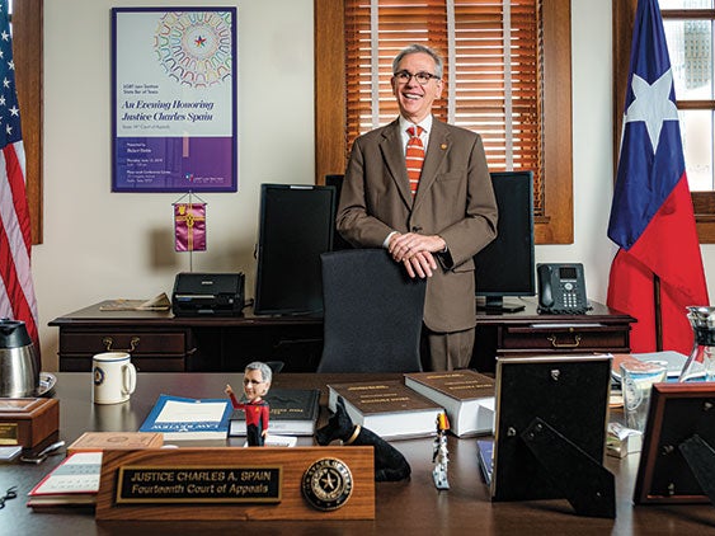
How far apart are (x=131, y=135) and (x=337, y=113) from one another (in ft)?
3.18

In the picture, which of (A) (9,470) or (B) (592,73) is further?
(B) (592,73)

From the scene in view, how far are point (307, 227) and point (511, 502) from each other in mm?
2196

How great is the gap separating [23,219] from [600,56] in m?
2.71

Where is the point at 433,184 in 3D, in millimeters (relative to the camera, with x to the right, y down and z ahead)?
(276, -302, 2642)

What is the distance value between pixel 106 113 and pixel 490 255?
6.25ft

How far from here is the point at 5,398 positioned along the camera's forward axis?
1.31 metres

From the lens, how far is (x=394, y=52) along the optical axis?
341 centimetres

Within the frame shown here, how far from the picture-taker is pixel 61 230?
3.44 m

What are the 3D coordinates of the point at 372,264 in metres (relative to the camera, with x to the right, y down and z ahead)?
(0.05, -0.01, 2.29)

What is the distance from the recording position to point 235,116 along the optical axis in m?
3.41

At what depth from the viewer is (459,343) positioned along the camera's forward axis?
8.52 ft

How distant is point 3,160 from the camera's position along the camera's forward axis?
3.13 metres

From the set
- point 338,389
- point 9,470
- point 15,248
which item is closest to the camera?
point 9,470

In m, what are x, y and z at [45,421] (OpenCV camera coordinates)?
(-0.51, 0.25, 1.19)

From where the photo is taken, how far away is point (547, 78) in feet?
11.1

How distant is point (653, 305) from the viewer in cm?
321

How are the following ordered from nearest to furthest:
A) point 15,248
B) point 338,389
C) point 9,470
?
1. point 9,470
2. point 338,389
3. point 15,248

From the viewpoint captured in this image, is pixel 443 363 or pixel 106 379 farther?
pixel 443 363

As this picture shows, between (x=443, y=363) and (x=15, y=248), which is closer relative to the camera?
(x=443, y=363)

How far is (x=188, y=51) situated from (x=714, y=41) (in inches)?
97.4

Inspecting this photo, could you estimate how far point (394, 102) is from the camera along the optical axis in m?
3.41

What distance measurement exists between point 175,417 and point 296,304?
5.54ft
